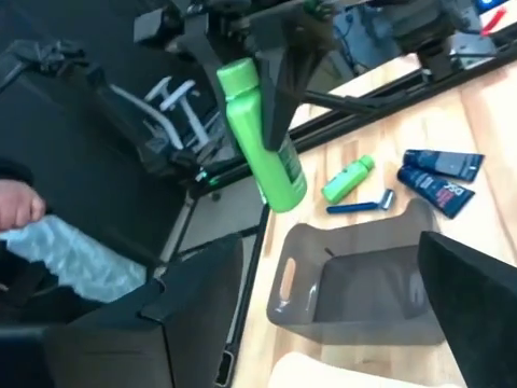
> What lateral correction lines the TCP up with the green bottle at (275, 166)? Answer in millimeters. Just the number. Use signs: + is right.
-29
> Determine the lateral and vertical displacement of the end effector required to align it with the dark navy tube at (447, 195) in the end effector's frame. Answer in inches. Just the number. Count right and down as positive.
[6.8, 4.2]
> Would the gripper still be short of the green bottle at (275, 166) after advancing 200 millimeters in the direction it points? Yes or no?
no
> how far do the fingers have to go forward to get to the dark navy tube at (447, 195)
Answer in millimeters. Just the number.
326
